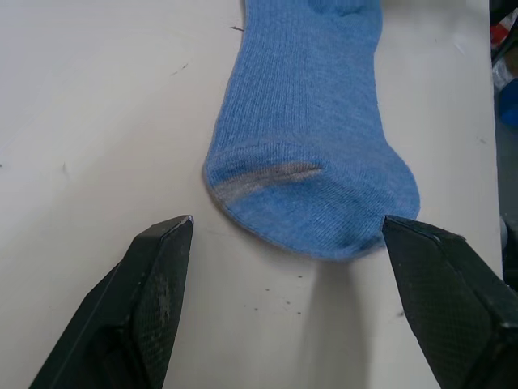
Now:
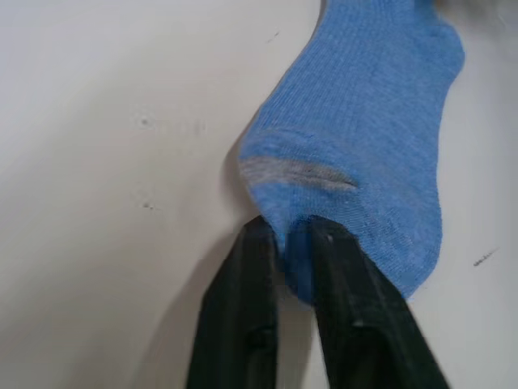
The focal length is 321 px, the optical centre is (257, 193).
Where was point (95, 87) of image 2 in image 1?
out of view
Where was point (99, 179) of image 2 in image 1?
out of view
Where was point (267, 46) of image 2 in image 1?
[166, 87]
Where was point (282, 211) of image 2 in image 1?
moved
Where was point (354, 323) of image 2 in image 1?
on the gripper
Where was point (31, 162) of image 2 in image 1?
out of view
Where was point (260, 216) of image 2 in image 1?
on the gripper
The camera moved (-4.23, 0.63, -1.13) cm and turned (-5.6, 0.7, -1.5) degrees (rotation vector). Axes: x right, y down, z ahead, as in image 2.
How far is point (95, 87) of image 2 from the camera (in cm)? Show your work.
In image 1: out of view, so can't triangulate
Estimated depth ≈ 10.5 cm
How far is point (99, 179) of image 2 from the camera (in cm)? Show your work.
In image 1: out of view, so can't triangulate
Estimated depth ≈ 9.3 cm
